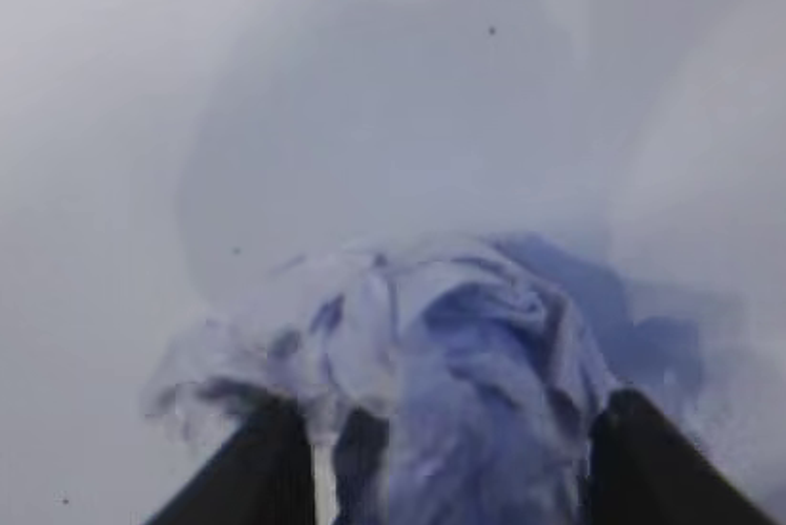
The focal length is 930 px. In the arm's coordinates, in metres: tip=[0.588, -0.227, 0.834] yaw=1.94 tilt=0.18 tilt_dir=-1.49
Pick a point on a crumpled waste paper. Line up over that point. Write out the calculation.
Crumpled waste paper: pixel (470, 357)
Spot straight below the gripper: (446, 422)
Offset right in the picture: about 0.005 m
Offset up in the picture: about 0.018 m
Picture right, in the arm's axes = (cos(yaw), sin(yaw)) = (cos(1.94), sin(1.94)) = (-0.361, 0.933)
Picture up, in the arm's axes = (-sin(yaw), cos(yaw)) = (-0.933, -0.361)
Move = offset right * picture right + offset up * picture up = 0.005 * (-0.361, 0.933) + 0.018 * (-0.933, -0.361) = (-0.019, -0.002) m
Target = tip + move = (0.588, -0.227) + (-0.019, -0.002) = (0.569, -0.229) m
Length of the move = sqrt((-0.019)^2 + (-0.002)^2) = 0.019 m
Lined up to begin with (within 0.02 m)? 0.019 < 0.02, so yes
